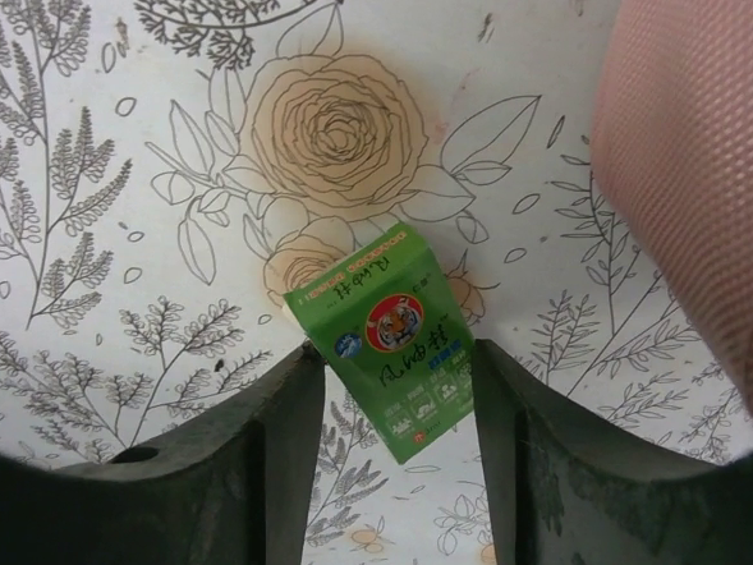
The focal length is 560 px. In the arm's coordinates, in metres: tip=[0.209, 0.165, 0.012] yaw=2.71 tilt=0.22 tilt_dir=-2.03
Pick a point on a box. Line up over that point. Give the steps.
Box: at (377, 315)
Going straight down, the gripper lands at: (397, 350)
Offset right in the image ≈ -0.005 m
Offset up in the image ≈ 0.020 m
Image right, in the arm's axes = (cos(yaw), sin(yaw)) = (cos(2.71), sin(2.71)) = (-0.908, 0.418)
Image up, in the arm's axes = (-sin(yaw), cos(yaw)) = (-0.418, -0.908)
Move = offset right × image right + offset up × image up = -0.005 × (-0.908, 0.418) + 0.020 × (-0.418, -0.908) = (-0.004, -0.020) m
Goal = tip + move = (0.209, 0.165) + (-0.004, -0.020) = (0.205, 0.145) m
Distance to move = √((-0.004)² + (-0.020)²) = 0.02040 m
Lined up to begin with (within 0.02 m)? 0.02040 ≥ 0.02, so no
